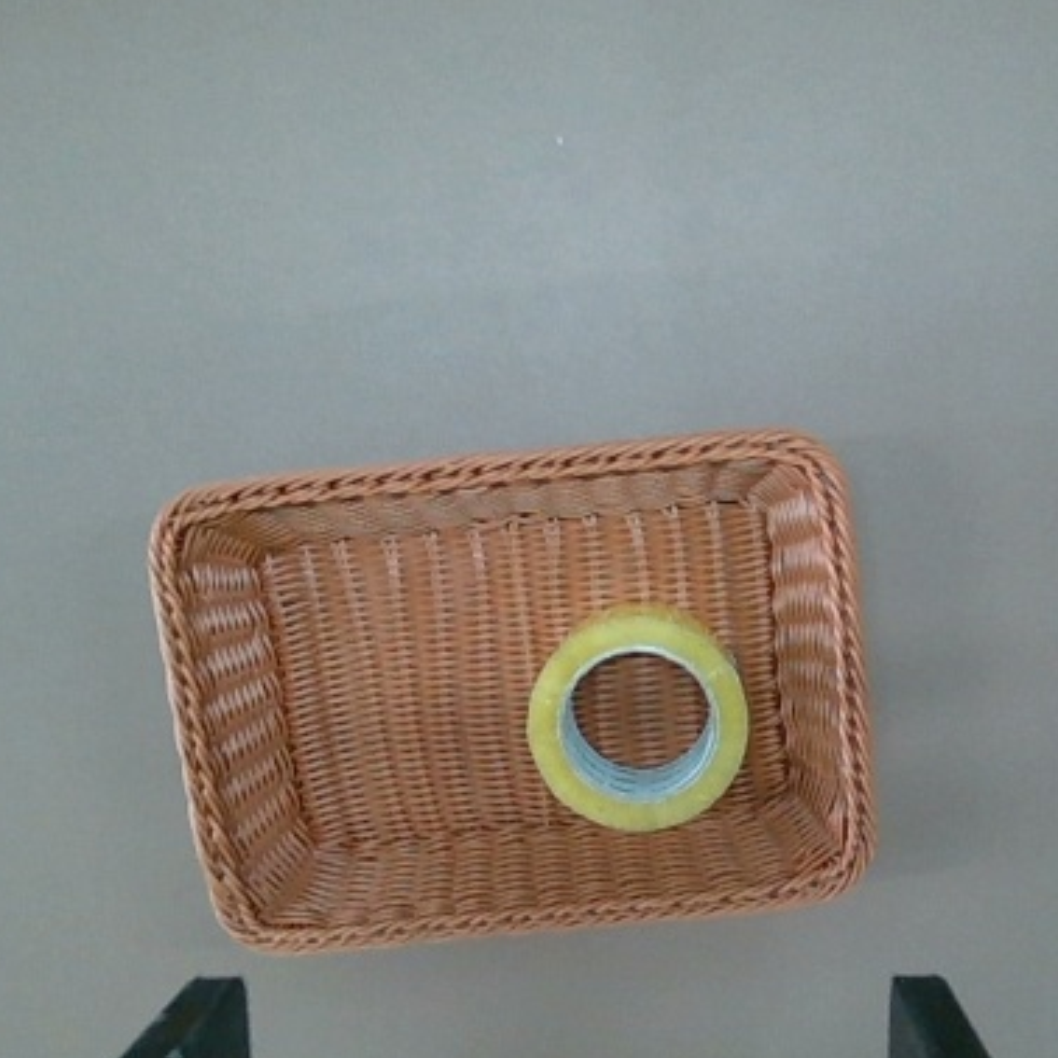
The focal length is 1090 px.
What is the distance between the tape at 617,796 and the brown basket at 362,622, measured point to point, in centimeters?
16.8
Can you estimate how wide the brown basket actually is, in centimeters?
24.0
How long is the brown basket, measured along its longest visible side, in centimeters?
34.0
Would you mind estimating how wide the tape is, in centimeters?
11.2
